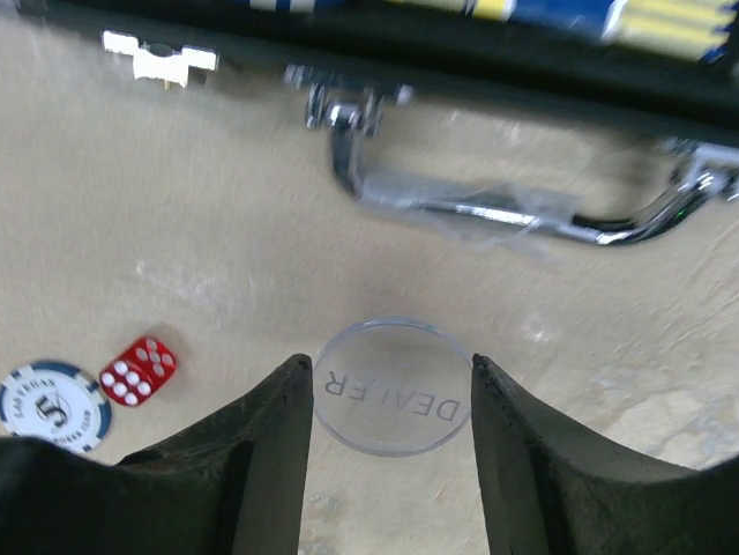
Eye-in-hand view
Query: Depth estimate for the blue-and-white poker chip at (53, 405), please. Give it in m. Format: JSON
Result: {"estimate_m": 0.185}
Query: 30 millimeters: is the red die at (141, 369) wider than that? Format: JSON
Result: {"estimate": false}
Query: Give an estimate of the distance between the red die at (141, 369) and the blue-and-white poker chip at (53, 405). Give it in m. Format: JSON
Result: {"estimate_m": 0.050}
